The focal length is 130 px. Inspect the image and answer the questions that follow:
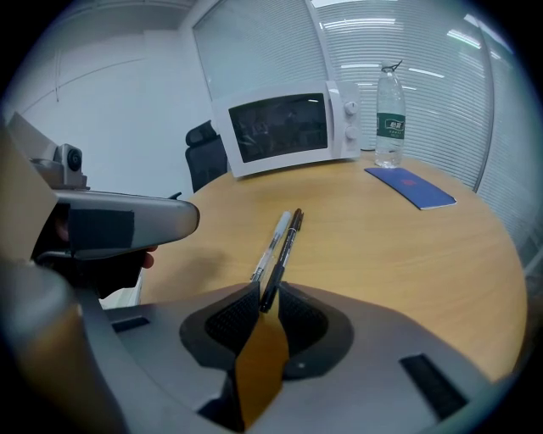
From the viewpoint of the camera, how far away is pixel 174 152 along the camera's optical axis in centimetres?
98.8

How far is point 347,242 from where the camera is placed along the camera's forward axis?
13.9 cm

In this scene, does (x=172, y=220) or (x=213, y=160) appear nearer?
(x=172, y=220)

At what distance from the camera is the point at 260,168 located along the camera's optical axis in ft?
1.26

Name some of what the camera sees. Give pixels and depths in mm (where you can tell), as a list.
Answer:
- water bottle (389,119)
- white microwave (285,127): 315 mm
- clear white pen (274,241)
- blue booklet (411,187)

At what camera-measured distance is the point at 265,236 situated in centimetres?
17.9

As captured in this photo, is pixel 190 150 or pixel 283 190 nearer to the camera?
pixel 283 190

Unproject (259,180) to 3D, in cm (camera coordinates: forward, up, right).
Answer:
(37.7, 11.6, -3.5)

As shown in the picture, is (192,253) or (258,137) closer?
(192,253)

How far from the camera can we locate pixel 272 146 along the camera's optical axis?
1.137ft

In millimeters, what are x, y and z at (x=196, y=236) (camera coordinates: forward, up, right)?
(217, -31, -137)

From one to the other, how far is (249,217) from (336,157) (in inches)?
13.58

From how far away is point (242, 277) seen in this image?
0.13 meters

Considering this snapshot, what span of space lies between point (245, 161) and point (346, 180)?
28.7 cm

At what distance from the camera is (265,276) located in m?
0.13

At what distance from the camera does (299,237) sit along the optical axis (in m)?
0.16

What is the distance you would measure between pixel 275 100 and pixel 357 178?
0.969ft

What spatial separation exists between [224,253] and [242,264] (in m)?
0.04
